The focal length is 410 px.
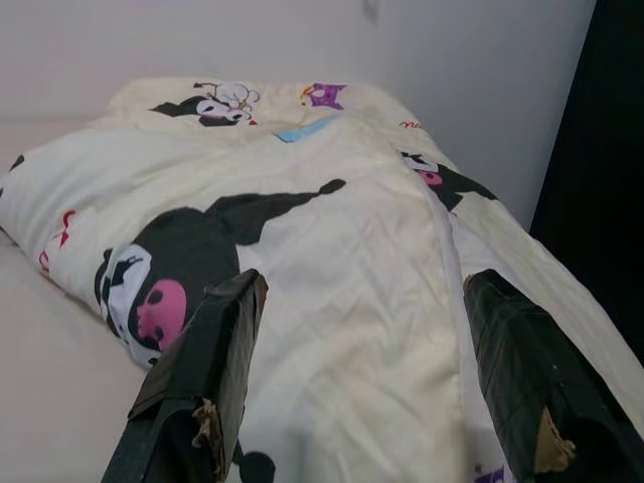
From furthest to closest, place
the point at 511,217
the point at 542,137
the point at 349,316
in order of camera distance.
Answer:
the point at 542,137 → the point at 511,217 → the point at 349,316

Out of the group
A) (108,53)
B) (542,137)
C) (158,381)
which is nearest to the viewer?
(158,381)

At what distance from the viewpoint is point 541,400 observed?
70 millimetres

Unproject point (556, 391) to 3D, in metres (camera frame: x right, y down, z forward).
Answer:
(0.038, 0.026, 0.067)

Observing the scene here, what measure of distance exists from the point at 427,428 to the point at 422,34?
34.88 inches

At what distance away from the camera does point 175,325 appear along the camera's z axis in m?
0.22

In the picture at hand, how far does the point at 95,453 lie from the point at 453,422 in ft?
0.69

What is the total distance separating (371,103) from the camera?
818 millimetres

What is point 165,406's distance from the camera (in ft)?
0.21

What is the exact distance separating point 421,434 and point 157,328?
0.15 metres

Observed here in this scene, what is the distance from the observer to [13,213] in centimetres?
38.4

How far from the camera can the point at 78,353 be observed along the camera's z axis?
300 mm

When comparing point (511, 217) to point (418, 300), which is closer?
point (418, 300)

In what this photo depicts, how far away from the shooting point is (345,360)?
0.18 metres

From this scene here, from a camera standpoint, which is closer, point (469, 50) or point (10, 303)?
point (10, 303)

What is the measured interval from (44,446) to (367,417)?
0.21 metres

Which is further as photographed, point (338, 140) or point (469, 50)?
point (469, 50)

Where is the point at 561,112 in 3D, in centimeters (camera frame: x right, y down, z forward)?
(55.5, -29.5, 95.1)

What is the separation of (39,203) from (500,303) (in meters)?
0.41

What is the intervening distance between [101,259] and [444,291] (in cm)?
24.1

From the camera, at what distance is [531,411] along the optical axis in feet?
0.24

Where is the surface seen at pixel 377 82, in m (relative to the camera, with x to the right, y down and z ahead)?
(0.118, -0.348, 0.906)

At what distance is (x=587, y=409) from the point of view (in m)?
0.06
